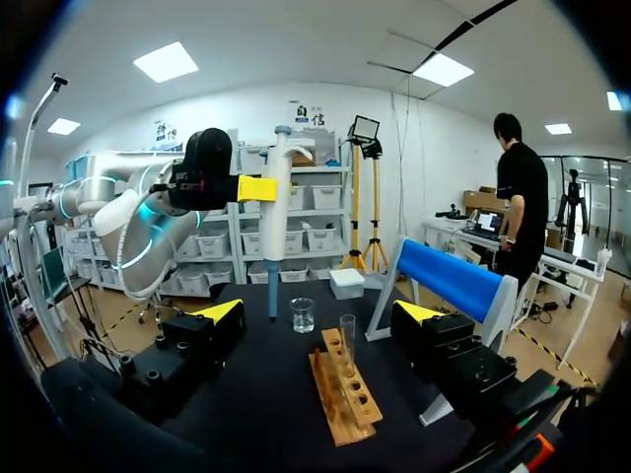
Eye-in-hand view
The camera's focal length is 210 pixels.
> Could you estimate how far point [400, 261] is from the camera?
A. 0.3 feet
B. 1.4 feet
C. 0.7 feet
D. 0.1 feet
B
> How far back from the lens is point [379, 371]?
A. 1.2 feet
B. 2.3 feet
A
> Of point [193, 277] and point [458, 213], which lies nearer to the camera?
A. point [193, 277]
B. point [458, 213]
A
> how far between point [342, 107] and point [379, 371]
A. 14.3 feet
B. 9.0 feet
B
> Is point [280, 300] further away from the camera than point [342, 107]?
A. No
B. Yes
A
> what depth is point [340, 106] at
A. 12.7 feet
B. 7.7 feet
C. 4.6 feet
B
